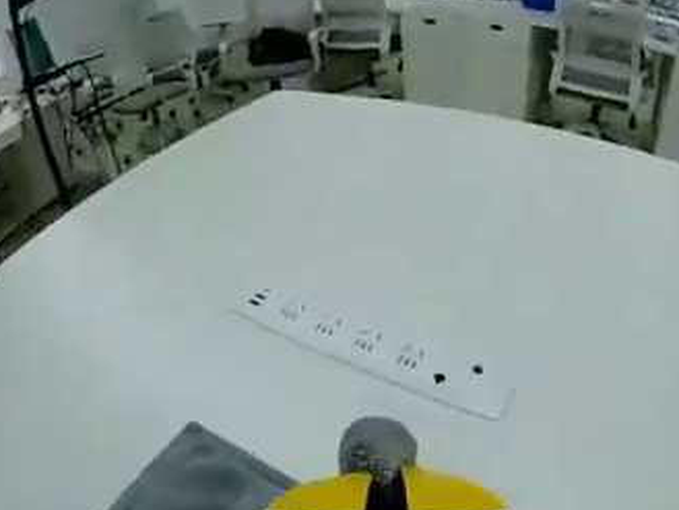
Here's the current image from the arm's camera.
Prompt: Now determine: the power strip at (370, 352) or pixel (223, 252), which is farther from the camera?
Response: pixel (223, 252)

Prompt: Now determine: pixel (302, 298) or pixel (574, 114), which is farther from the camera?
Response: pixel (574, 114)

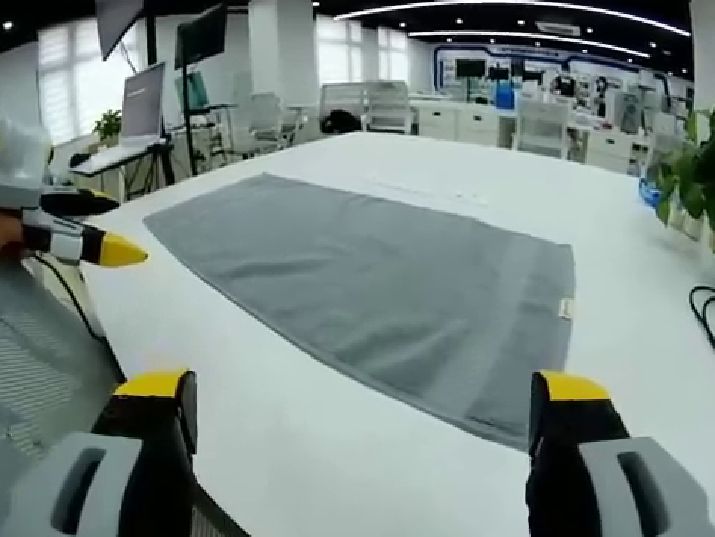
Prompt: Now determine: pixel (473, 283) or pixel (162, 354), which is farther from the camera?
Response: pixel (473, 283)

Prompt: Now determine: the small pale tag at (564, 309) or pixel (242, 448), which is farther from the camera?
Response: the small pale tag at (564, 309)

